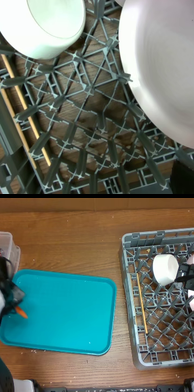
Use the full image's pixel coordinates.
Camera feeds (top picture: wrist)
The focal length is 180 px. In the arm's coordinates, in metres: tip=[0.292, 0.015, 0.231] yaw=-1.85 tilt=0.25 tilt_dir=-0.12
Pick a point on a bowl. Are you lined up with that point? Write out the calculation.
Bowl: at (40, 22)
Going straight down, the gripper lands at: (89, 97)
Gap right in the image: about -0.055 m
Gap up in the image: about 0.101 m
Image right, in the arm's axes = (cos(yaw), sin(yaw)) = (cos(-1.85), sin(-1.85)) = (-0.276, -0.961)
Image up, in the arm's axes = (-sin(yaw), cos(yaw)) = (0.961, -0.276)
Move = gap right * image right + gap up * image up = -0.055 * (-0.276, -0.961) + 0.101 * (0.961, -0.276) = (0.112, 0.025) m
New position = tip + move = (0.292, 0.015) + (0.112, 0.025) = (0.404, 0.040) m
Distance to move = sqrt(0.112^2 + 0.025^2) = 0.115 m
Lined up (within 0.02 m)? 0.115 >= 0.02, so no
